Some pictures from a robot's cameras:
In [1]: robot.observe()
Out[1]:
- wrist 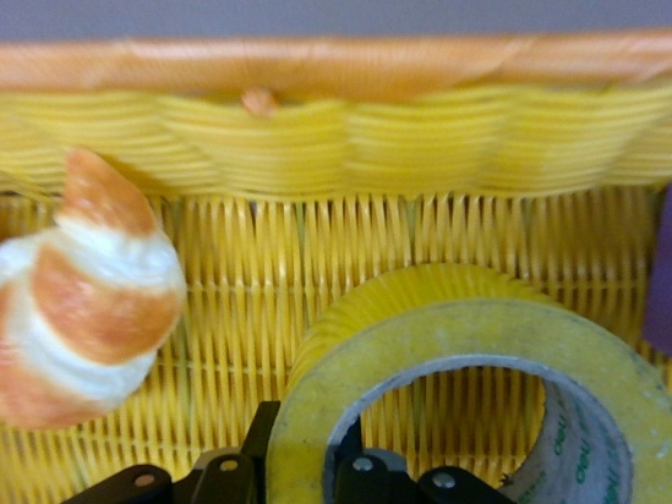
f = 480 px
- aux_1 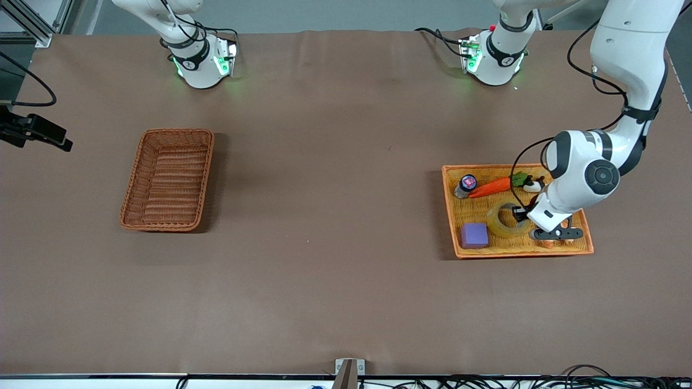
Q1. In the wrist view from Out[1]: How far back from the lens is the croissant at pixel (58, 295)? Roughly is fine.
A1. 13 cm.

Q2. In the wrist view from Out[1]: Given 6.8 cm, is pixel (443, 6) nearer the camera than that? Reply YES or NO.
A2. NO.

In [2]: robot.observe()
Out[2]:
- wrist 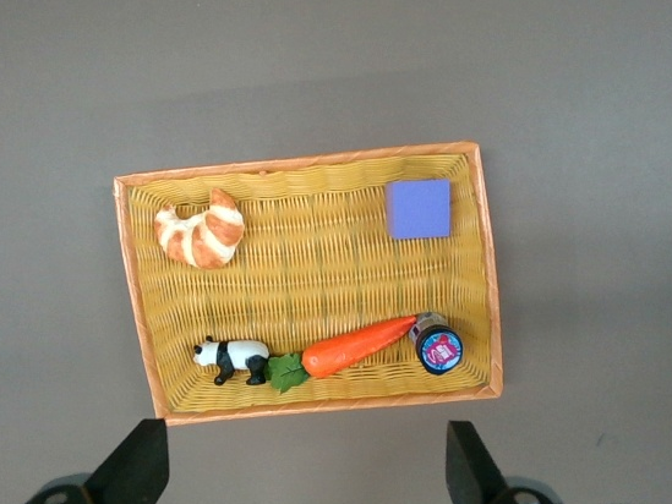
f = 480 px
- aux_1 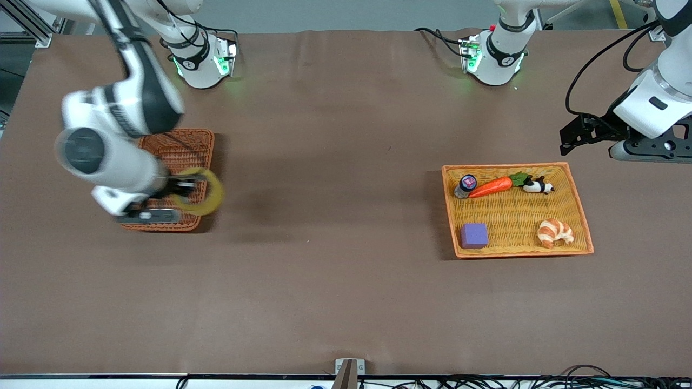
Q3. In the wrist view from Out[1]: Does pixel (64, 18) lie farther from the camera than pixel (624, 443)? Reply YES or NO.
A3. YES.

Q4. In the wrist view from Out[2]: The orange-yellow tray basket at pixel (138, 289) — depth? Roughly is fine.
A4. 52 cm.

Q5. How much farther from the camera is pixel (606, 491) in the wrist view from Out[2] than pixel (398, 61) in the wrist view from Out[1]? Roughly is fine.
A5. 48 cm.

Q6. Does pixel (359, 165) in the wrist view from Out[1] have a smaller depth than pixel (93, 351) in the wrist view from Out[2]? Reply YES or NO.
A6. YES.

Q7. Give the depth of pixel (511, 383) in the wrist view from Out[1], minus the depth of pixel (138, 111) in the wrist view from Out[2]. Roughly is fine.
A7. -38 cm.

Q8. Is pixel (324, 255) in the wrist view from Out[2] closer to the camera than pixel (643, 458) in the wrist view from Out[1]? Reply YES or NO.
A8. NO.

